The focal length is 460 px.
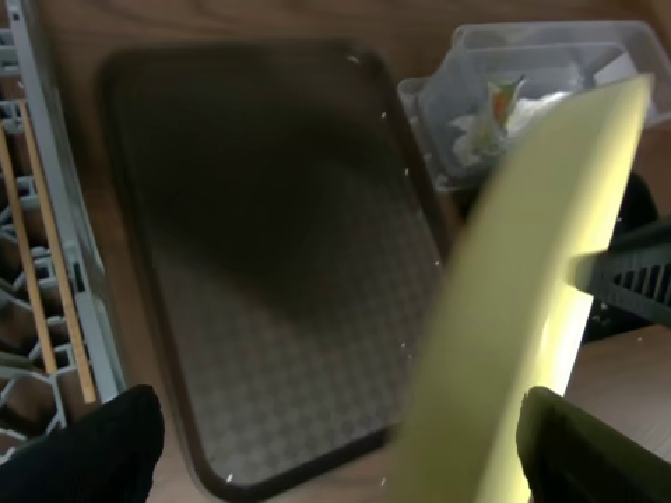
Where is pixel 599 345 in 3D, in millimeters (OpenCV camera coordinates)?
(304, 109, 522)

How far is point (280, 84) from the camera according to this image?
18.27 inches

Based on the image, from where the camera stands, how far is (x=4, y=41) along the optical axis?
1.213ft

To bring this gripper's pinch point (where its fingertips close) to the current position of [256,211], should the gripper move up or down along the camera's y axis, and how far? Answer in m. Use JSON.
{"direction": "up", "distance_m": 0.070}

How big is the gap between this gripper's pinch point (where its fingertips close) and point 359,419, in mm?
324

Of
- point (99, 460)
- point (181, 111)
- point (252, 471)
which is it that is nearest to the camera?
point (99, 460)

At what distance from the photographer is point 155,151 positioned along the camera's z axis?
0.399 meters

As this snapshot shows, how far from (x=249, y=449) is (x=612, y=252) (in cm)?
29.4

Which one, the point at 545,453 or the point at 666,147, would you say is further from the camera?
the point at 666,147

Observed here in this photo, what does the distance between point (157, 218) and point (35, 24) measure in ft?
0.568

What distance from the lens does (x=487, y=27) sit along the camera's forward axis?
1.494 feet

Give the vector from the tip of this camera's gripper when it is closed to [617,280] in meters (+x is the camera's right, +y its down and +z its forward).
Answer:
(0.129, -0.021, 0.110)

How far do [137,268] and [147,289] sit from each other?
0.019 metres

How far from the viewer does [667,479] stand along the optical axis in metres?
0.059

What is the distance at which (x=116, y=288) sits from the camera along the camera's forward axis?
0.356m

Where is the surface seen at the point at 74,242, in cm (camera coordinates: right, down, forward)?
(-15.5, -0.5, 26.7)

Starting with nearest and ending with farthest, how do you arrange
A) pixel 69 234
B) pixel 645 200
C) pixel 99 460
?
pixel 99 460
pixel 69 234
pixel 645 200

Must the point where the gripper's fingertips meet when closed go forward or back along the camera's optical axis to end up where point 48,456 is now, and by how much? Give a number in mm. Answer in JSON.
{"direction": "back", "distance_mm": 29}

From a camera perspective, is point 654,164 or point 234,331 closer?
point 234,331

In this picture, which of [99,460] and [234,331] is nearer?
[99,460]

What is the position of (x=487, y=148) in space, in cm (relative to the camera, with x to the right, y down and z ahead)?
(16.0, -10.9, 48.1)

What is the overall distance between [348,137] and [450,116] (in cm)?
11.9

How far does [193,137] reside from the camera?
415 millimetres

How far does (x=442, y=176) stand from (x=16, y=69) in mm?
408

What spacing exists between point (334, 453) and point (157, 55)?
1.287 feet

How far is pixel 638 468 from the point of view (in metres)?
0.062

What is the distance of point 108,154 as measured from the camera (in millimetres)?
383
